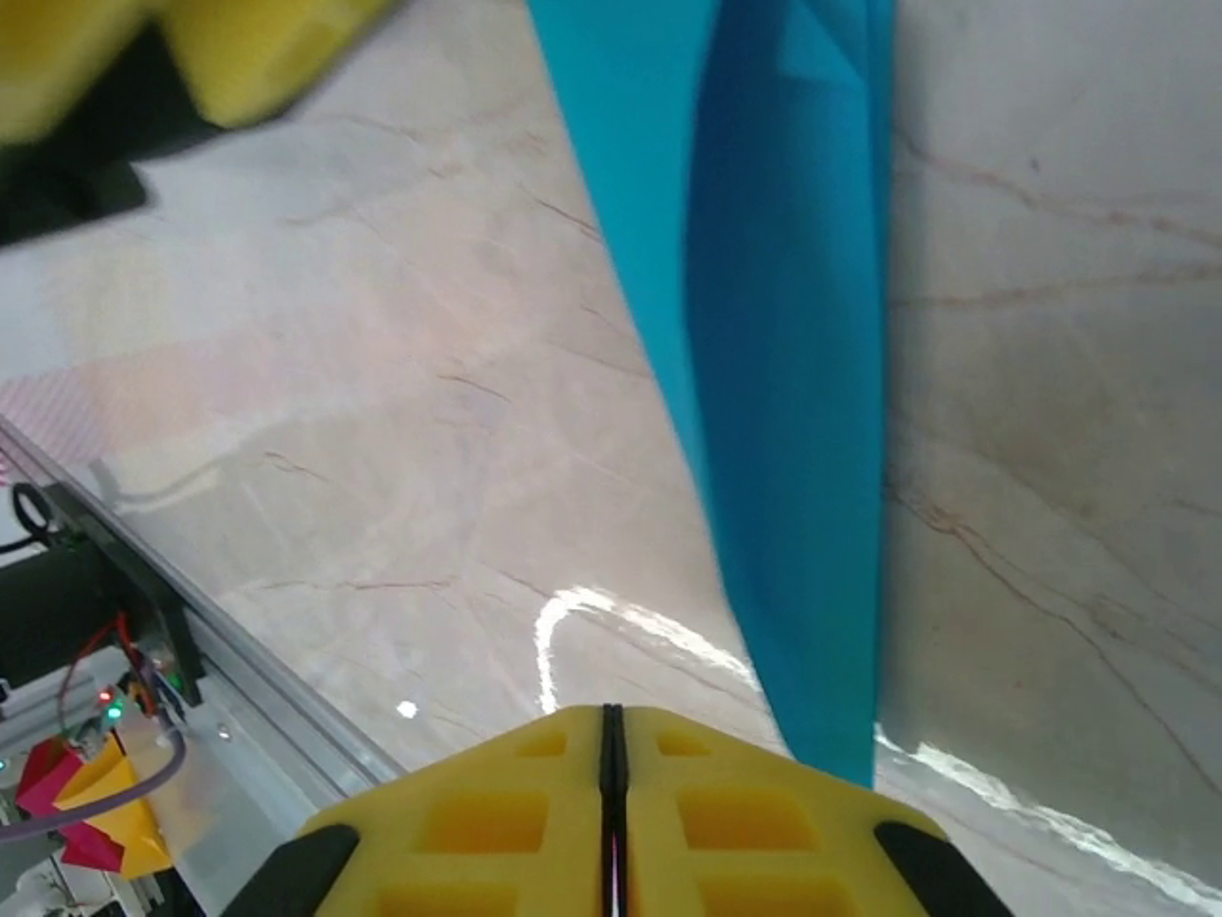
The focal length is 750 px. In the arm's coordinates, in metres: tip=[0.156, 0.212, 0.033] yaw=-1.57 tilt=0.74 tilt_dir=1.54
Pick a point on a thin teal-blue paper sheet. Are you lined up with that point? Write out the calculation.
Thin teal-blue paper sheet: pixel (728, 119)
Where the gripper would land if lowered vertically: (730, 644)
Error right in the image ≈ -0.002 m
Error up in the image ≈ 0.070 m
Image right, in the arm's axes = (cos(yaw), sin(yaw)) = (cos(-1.57), sin(-1.57)) = (0.001, -1.000)
Image up, in the arm's axes = (-sin(yaw), cos(yaw)) = (1.000, 0.001)
Move = error right · image right + error up · image up = -0.002 · (0.001, -1.000) + 0.070 · (1.000, 0.001) = (0.070, 0.002) m
New position = tip + move = (0.156, 0.212) + (0.070, 0.002) = (0.226, 0.214) m
Distance to move = √(0.070² + 0.002²) = 0.070 m
Lined up (within 0.02 m)? 0.070 ≥ 0.02, so no
